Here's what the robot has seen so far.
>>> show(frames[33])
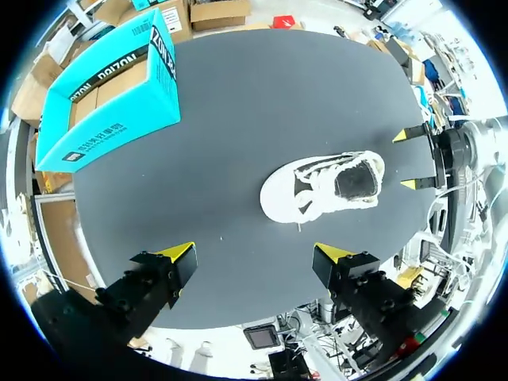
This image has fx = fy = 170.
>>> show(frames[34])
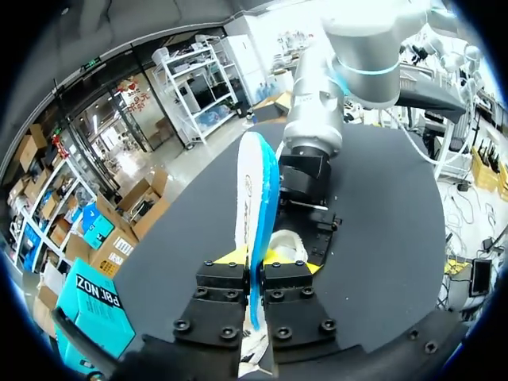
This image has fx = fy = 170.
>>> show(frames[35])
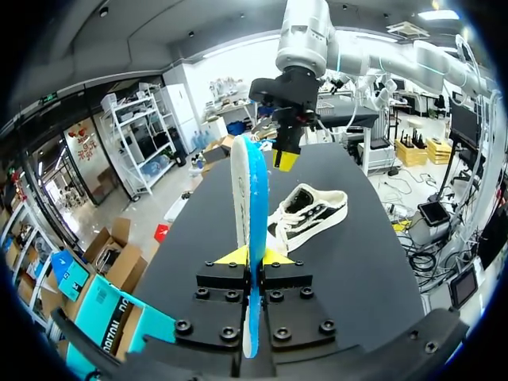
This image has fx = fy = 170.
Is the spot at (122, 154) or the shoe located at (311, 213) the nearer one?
the shoe located at (311, 213)
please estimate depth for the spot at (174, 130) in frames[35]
350.4 cm
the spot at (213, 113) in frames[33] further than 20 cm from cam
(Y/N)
Y
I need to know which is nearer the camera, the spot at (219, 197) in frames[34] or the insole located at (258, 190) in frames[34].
the insole located at (258, 190) in frames[34]
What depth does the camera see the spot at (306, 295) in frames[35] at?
6.2 cm
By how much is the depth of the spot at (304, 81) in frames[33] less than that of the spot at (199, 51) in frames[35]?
298.7 cm
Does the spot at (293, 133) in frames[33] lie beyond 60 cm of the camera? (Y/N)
N
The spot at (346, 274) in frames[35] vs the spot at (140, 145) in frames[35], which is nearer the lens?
the spot at (346, 274) in frames[35]
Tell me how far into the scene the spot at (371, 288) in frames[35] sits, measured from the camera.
21.8 cm
